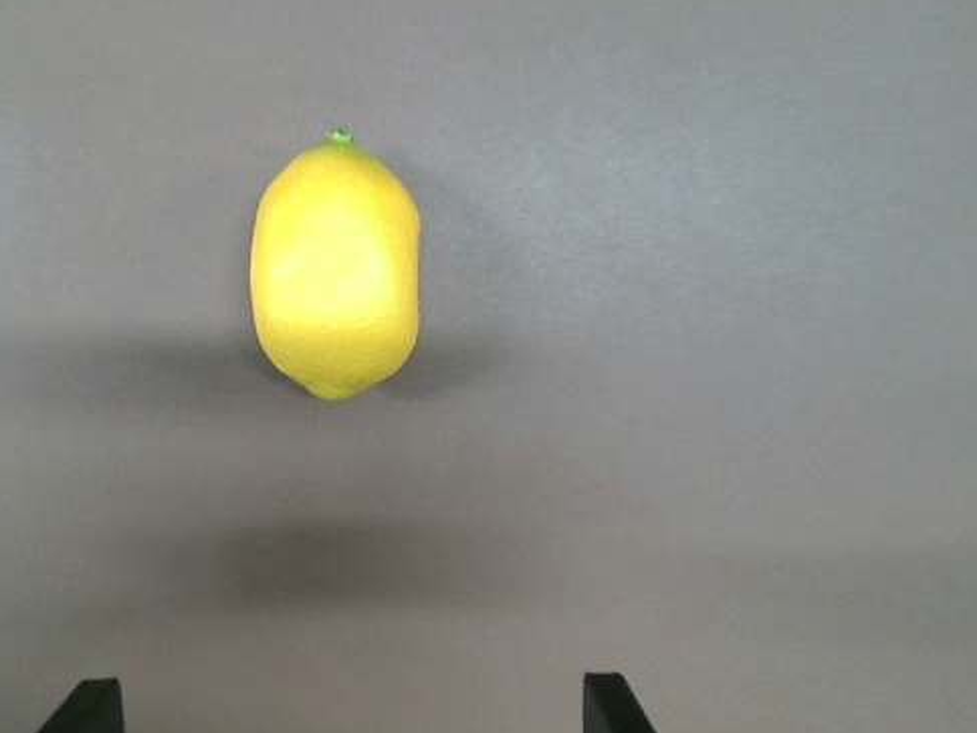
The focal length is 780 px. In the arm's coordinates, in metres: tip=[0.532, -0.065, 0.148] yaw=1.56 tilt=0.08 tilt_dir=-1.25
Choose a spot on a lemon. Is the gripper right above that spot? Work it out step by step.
Lemon: at (336, 227)
Where the gripper would land: (402, 498)
Error right in the picture ≈ -0.015 m
Error up in the picture ≈ 0.102 m
Picture right, in the arm's axes = (cos(yaw), sin(yaw)) = (cos(1.56), sin(1.56)) = (0.011, 1.000)
Picture up, in the arm's axes = (-sin(yaw), cos(yaw)) = (-1.000, 0.011)
Move = error right · picture right + error up · picture up = -0.015 · (0.011, 1.000) + 0.102 · (-1.000, 0.011) = (-0.102, -0.014) m
New position = tip + move = (0.532, -0.065) + (-0.102, -0.014) = (0.430, -0.079) m
Length of the move = √((-0.102)² + (-0.014)²) = 0.103 m
Lined up (within 0.02 m)? 0.103 ≥ 0.02, so no
